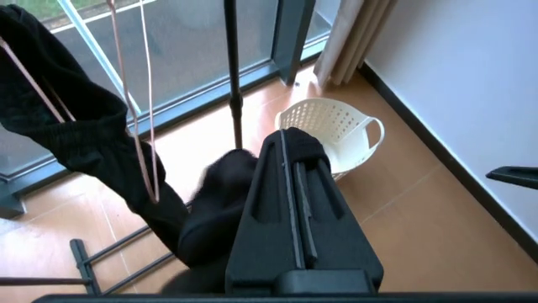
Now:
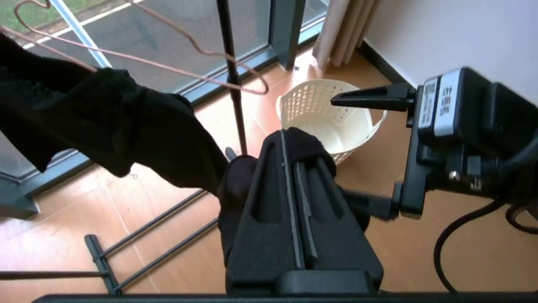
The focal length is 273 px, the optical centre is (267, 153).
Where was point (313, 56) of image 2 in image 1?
[314, 74]
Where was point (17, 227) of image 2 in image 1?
[0, 227]
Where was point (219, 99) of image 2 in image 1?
[218, 110]
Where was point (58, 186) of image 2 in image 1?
[47, 187]
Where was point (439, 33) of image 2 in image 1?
[438, 61]
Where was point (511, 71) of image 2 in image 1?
[506, 105]
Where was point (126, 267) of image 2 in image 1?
[111, 275]
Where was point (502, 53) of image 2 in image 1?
[498, 86]
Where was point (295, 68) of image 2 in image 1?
[295, 84]
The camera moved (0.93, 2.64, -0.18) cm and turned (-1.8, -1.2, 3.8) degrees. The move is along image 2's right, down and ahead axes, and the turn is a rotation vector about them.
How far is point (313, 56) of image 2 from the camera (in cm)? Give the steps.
In image 1: (314, 74)
Lens distortion: small
With the camera's turn undone = (314, 74) rotated by (1.8, 1.2, -3.8) degrees = (315, 61)
Parallax in y = 61 - 56 = 5 px, too small to triangulate
Estimated depth ~ 165.0 cm
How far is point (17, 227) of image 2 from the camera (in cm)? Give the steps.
In image 1: (0, 227)
Lens distortion: small
With the camera's turn undone = (0, 227) rotated by (1.8, 1.2, -3.8) degrees = (18, 233)
Parallax in y = 233 - 227 = 6 px, too small to triangulate
Estimated depth ~ 128.5 cm
